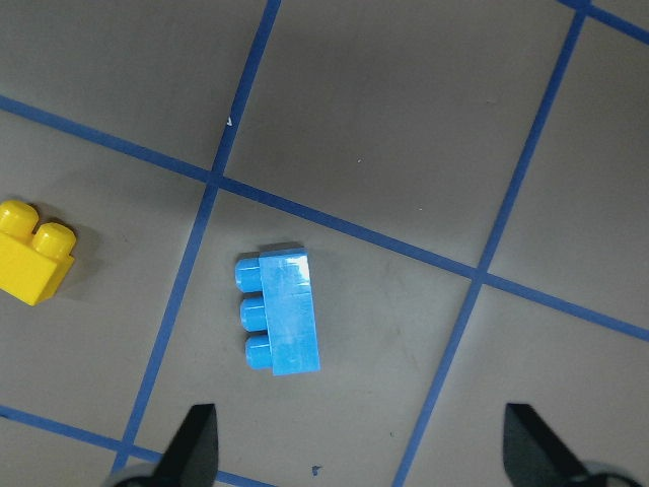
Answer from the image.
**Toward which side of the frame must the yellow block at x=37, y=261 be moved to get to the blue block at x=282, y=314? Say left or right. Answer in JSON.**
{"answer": "right"}

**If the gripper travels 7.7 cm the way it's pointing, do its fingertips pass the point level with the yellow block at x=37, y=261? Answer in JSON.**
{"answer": false}

